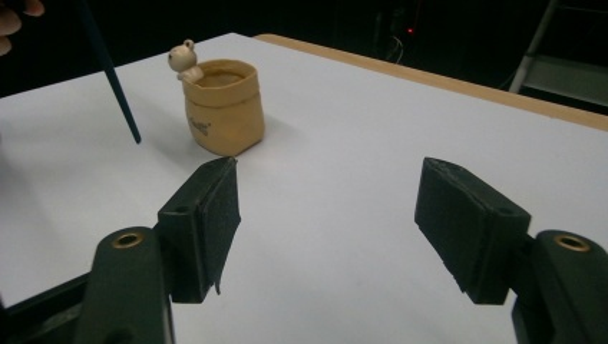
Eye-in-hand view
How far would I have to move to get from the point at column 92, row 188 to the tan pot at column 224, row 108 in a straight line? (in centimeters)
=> My estimate is 14.6 cm.
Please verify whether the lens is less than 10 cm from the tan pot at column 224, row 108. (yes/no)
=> no
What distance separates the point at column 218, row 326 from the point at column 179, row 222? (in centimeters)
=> Somewhere around 14.6 cm.
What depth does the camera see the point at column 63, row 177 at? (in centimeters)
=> Maybe 30.6 cm.
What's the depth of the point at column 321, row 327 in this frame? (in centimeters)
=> The depth is 18.5 cm.
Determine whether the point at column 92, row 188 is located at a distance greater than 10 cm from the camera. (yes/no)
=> yes
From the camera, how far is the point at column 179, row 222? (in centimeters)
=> Close to 6.9 cm.
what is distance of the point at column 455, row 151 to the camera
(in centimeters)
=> The camera is 31.6 cm from the point at column 455, row 151.
